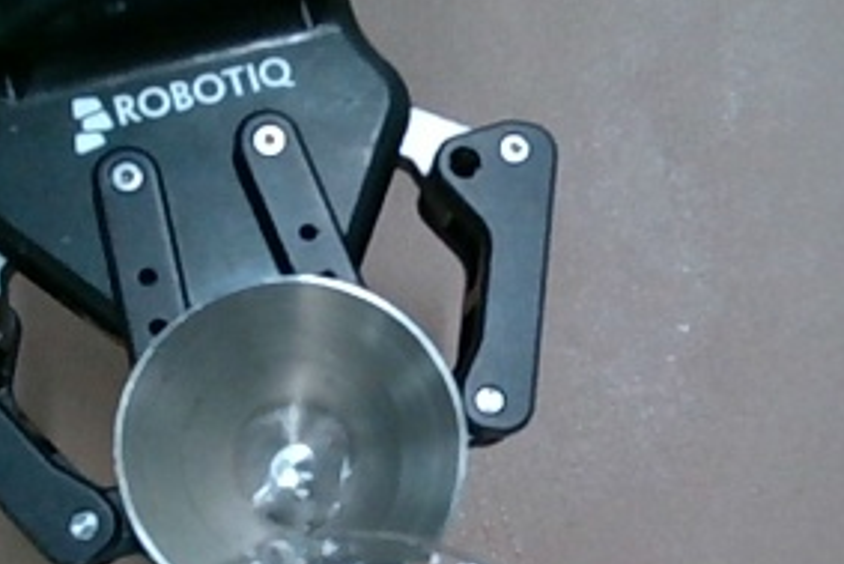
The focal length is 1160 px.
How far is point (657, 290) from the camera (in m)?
0.32
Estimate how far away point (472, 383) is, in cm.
20.0
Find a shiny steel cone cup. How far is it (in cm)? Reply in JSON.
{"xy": [296, 413], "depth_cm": 17.9}
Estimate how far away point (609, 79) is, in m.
0.32
